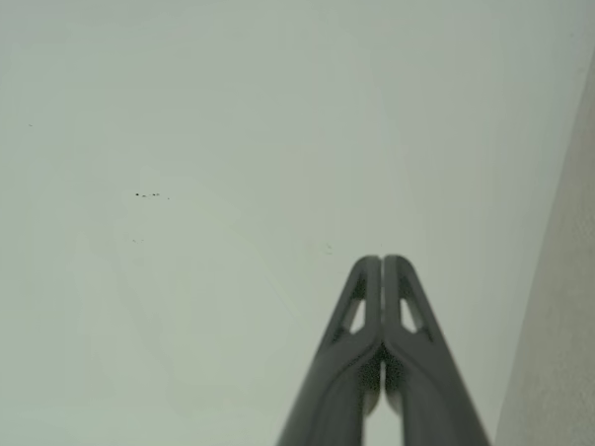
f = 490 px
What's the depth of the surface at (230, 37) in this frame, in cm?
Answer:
57.6 centimeters
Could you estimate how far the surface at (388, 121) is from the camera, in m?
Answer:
0.591 meters
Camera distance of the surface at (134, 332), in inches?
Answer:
35.5 inches
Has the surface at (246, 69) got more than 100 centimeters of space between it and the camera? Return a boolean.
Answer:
False
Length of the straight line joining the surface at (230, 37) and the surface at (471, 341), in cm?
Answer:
59.2 centimeters
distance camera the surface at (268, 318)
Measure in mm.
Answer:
828 millimeters
